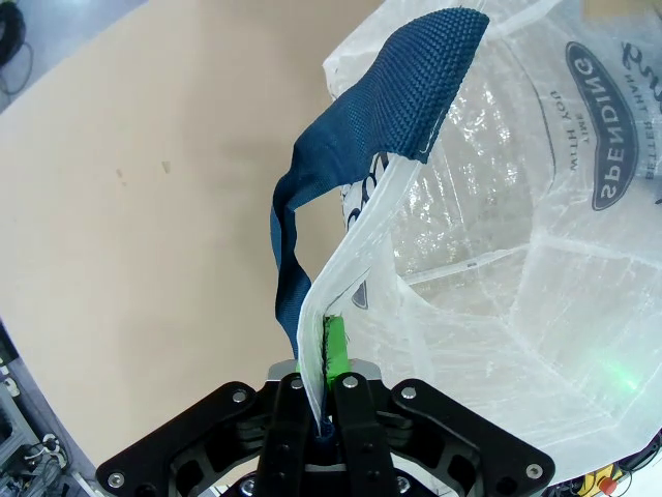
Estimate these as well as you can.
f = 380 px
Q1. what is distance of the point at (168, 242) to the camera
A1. ~14.7in

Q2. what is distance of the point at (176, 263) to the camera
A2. ~14.9in

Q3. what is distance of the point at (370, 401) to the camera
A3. ~3.9in

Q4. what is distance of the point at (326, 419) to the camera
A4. ~3.9in

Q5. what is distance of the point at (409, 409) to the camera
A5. ~3.8in

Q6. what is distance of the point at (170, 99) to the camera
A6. ~13.3in

